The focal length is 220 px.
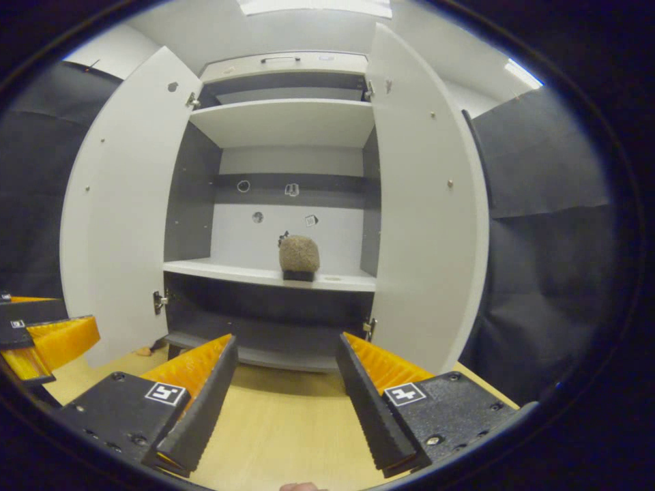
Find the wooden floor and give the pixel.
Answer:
[285,423]

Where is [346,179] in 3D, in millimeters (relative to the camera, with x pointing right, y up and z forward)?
(67, 234, 664)

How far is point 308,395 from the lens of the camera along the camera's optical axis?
1.287ft

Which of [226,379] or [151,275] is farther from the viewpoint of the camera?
[151,275]

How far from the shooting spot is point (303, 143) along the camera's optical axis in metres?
0.65

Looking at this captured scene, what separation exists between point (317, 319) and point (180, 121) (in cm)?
74.2

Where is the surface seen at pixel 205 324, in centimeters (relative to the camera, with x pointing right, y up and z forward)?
(-31.9, -24.5, 48.3)

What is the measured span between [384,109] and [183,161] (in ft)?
1.61

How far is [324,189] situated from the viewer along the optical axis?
0.66m

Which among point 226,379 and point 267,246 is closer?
point 226,379

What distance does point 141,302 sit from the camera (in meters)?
0.31

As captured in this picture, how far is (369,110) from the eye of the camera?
42.8cm

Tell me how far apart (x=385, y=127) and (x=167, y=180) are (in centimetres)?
47.7

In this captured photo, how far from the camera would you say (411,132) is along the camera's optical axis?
24.6 cm

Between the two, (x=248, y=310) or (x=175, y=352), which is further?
(x=248, y=310)

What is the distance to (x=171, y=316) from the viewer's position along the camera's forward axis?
40.8 centimetres

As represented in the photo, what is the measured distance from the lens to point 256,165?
66.4 centimetres

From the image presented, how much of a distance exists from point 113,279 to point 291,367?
0.39 meters
